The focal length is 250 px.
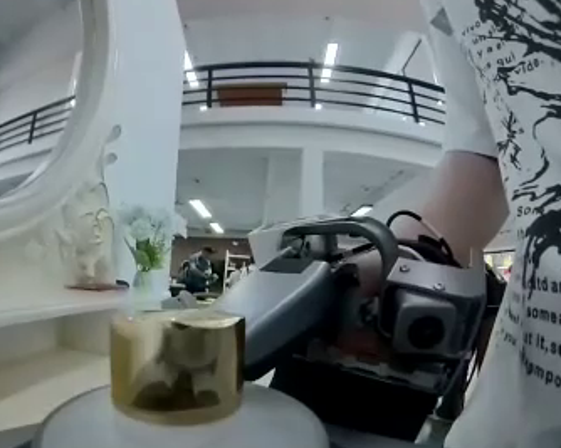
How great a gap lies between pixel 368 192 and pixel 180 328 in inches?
193.05

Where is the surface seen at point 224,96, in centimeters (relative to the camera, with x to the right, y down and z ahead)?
(-65.9, -178.1, 348.0)

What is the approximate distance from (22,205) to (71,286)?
157 mm

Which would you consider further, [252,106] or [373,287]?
[252,106]

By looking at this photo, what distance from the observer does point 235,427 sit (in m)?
0.06

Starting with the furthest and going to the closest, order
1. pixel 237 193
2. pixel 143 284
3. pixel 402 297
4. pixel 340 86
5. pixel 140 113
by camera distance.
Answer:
pixel 237 193 → pixel 340 86 → pixel 140 113 → pixel 143 284 → pixel 402 297

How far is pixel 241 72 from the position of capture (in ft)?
11.55

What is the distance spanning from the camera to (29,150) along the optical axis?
9.126 ft

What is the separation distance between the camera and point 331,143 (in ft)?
10.57

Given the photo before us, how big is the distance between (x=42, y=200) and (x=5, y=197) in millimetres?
51

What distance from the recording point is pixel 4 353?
149 millimetres

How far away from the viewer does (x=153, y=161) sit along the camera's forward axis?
2.425 feet

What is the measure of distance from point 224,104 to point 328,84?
147.5 cm

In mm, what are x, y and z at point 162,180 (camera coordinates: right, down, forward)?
(-399, -171, 846)

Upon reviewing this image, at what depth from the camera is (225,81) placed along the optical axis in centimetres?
350.4

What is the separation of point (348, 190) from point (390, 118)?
1.55 m

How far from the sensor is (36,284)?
22.3 cm

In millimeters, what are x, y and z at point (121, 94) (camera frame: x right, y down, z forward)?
(-314, -308, 483)

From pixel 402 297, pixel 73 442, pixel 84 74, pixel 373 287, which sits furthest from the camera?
pixel 84 74

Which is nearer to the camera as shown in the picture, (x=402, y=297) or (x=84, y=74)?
(x=402, y=297)

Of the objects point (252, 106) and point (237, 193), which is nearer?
point (252, 106)

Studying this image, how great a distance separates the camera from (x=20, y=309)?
11.7 cm
